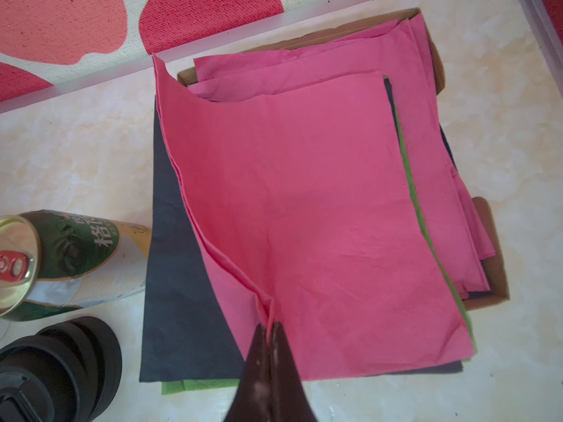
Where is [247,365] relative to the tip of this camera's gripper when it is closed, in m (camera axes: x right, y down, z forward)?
(-0.004, -0.002, -0.021)

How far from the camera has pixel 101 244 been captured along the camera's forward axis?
0.160m

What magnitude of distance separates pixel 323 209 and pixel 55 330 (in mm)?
257

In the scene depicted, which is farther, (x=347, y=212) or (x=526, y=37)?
(x=526, y=37)

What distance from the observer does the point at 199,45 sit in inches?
11.34

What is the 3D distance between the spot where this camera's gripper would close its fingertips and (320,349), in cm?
7.3

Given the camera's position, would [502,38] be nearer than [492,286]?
No

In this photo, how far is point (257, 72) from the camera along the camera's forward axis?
0.646 ft

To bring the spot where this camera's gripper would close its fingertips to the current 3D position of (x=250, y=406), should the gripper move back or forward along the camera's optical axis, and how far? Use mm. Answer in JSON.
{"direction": "back", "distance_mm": 35}

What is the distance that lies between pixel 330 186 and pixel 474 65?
7.54 inches

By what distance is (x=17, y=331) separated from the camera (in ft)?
0.801

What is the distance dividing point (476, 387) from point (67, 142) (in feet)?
1.541

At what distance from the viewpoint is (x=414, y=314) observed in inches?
6.10

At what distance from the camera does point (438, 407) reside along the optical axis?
0.656 ft

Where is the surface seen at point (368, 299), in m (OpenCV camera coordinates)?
(0.057, 0.054, 0.162)

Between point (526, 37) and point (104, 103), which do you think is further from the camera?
point (104, 103)

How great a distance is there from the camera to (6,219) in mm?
133

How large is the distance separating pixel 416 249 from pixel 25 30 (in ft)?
1.464

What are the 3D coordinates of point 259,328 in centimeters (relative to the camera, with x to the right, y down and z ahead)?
(-0.8, 4.1, 9.0)

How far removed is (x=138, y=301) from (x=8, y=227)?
0.129 meters

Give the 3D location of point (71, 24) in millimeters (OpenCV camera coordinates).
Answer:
(-241, -200, 248)

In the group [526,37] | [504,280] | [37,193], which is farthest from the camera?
[37,193]

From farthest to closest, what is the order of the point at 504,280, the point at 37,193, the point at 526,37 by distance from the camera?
the point at 37,193, the point at 526,37, the point at 504,280

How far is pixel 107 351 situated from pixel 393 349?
0.244 m

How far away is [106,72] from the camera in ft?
1.005

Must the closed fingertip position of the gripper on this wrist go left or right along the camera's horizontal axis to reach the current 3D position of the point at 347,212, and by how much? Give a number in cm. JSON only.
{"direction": "right", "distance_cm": 5.6}

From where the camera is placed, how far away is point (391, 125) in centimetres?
18.4
